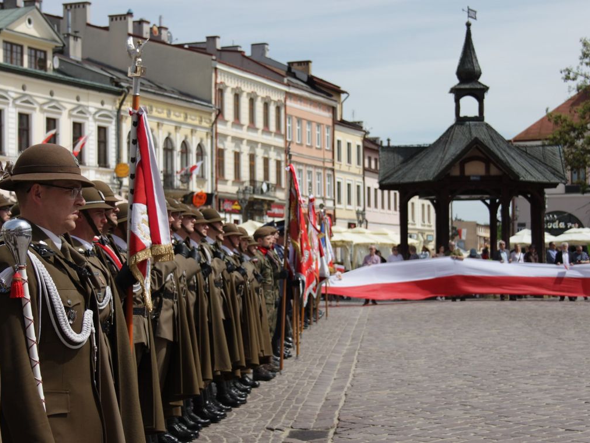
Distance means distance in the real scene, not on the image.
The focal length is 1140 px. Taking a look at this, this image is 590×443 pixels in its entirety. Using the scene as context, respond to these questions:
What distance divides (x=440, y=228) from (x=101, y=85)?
17.4m

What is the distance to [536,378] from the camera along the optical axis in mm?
11902

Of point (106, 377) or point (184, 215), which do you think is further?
point (184, 215)

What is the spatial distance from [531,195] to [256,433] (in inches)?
1108

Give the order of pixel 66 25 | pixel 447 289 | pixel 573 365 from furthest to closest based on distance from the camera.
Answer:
1. pixel 66 25
2. pixel 447 289
3. pixel 573 365

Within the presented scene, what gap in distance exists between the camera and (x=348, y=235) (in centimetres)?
4380

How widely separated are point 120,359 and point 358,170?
74.2 m

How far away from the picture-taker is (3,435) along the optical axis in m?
3.99

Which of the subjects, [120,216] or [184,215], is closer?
[120,216]

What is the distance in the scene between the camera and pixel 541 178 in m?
34.6

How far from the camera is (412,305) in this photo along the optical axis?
94.1 feet

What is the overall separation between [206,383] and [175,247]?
1.18 m

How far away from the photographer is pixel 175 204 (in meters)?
9.84

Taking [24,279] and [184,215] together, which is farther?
[184,215]

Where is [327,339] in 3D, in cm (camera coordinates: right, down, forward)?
(52, 189, 1817)

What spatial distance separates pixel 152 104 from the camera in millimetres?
50281

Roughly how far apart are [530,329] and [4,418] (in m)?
15.7

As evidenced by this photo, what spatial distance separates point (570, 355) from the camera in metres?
14.3

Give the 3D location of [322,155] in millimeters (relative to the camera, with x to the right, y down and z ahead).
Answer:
(1774, -4157, 72117)

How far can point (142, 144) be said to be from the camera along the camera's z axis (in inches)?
258

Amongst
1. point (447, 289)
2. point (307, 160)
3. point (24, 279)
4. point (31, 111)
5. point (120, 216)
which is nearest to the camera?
point (24, 279)

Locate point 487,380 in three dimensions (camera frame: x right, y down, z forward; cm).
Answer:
(199, 165, 1177)

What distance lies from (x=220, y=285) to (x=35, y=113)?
33.4 metres
